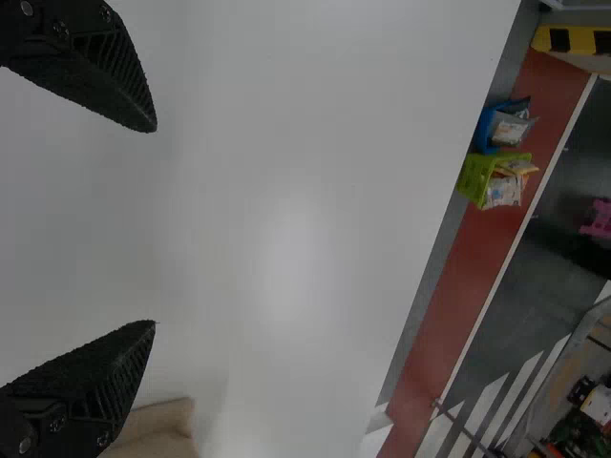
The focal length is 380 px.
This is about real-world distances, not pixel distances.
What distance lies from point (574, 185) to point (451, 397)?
2.224 m

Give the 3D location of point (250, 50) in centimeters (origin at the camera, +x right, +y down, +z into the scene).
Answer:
(-3.8, -12.3, 26.2)

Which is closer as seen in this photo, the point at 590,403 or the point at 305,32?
the point at 305,32

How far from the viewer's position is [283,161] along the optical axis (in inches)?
12.54

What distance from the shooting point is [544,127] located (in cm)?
229.0

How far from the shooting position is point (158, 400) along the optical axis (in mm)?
360

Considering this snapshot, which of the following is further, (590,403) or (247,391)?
(590,403)

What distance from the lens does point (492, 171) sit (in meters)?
1.768

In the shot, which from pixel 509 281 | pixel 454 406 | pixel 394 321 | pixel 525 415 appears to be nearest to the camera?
pixel 394 321

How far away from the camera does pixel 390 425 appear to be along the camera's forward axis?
242.9cm

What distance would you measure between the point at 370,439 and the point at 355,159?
2.441m

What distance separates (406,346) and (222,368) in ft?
7.997

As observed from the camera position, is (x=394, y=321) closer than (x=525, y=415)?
Yes

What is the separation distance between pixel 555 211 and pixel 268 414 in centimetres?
329.8

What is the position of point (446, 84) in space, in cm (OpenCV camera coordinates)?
(14.6, -14.6, 38.6)

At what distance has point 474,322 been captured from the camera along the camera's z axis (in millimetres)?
3104

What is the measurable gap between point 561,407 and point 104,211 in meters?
10.120

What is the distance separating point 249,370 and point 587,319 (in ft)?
22.311

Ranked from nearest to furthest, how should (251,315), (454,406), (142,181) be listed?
1. (142,181)
2. (251,315)
3. (454,406)

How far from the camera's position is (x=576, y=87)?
2.287 m

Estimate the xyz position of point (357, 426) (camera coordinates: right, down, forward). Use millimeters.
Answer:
(90, 344, 638)

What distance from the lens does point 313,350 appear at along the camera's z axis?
465mm

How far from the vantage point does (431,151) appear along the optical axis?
1.378ft
